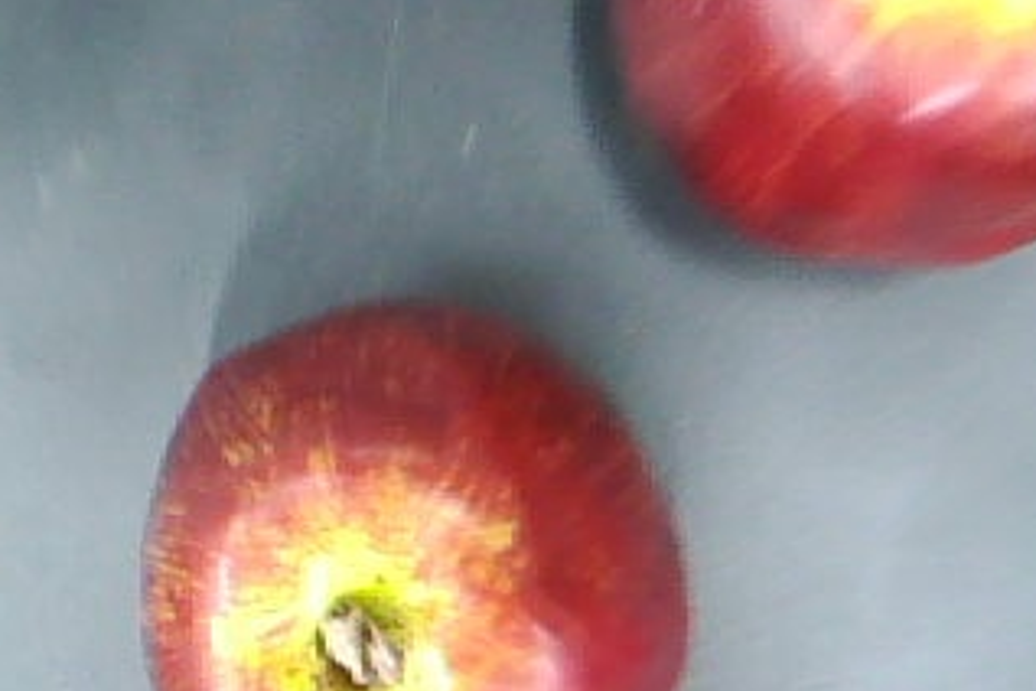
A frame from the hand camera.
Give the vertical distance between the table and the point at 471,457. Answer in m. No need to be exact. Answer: 0.07 m
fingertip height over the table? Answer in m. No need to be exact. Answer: 0.14 m
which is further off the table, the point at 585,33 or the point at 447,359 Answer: The point at 447,359
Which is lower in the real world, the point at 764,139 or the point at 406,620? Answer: The point at 764,139
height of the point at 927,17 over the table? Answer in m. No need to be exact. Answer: 0.07 m
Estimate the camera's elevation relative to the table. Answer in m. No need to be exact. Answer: 0.25 m
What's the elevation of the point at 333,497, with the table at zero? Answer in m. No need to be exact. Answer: 0.07 m
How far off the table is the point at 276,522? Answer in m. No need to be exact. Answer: 0.07 m
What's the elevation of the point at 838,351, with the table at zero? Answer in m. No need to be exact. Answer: 0.00 m
